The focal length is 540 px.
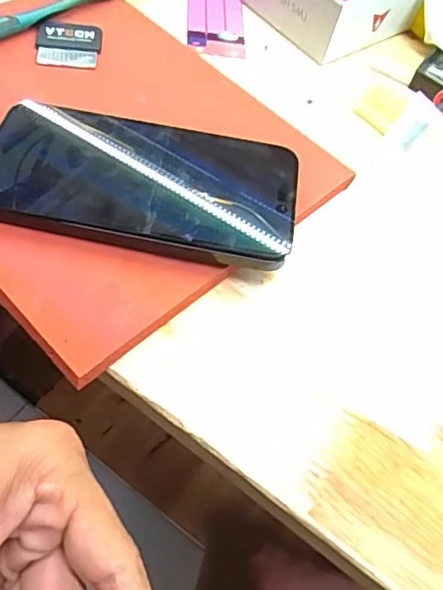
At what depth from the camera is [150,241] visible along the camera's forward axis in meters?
0.251

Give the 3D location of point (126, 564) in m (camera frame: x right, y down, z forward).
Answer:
(-0.031, 0.086, 0.175)

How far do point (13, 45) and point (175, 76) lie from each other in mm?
102

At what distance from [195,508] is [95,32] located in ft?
2.001

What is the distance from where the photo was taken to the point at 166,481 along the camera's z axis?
75.9 cm

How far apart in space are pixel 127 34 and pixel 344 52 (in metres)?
0.153

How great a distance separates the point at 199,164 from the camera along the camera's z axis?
27.8cm

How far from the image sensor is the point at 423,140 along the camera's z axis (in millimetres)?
334

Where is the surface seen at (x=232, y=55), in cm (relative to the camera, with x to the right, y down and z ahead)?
(0.7, -16.7, 36.4)

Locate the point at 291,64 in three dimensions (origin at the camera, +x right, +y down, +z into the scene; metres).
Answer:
(0.048, -0.158, 0.362)

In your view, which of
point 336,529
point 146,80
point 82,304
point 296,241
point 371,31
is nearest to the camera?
point 336,529

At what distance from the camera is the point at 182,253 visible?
256 millimetres

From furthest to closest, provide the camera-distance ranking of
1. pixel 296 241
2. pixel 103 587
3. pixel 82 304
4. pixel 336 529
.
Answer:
pixel 296 241, pixel 82 304, pixel 336 529, pixel 103 587

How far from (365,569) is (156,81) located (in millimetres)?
281

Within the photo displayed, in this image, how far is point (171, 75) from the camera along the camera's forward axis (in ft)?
1.077

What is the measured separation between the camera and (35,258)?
0.250 meters

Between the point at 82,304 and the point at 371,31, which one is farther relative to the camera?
the point at 371,31

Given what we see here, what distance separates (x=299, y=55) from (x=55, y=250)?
22.9cm

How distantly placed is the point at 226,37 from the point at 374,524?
31.7 cm

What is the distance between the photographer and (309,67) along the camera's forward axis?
365mm

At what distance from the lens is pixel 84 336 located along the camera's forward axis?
23.4 cm

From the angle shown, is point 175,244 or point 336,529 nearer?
point 336,529

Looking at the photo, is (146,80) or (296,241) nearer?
(296,241)
